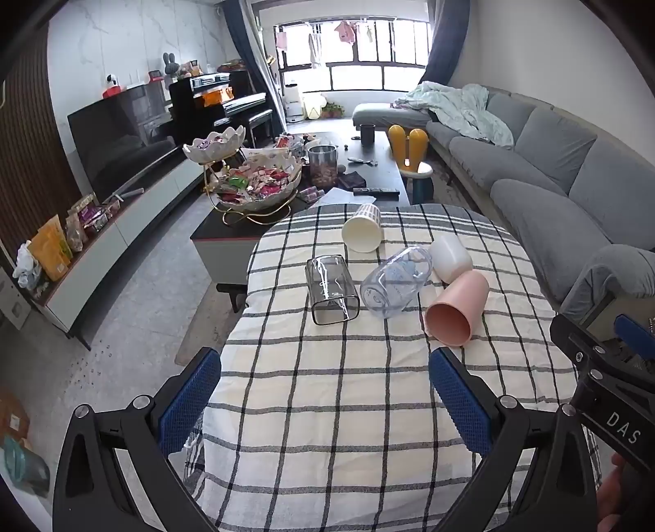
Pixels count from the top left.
camera range to point (389,132)	1.197 meters
point (322,227) distance from point (257,119)	2.490 meters
excess range of point (296,128) relative to point (451,366)	3.337 meters
point (444,295) depth value	0.305 meters
depth to point (322,227)	0.531 meters
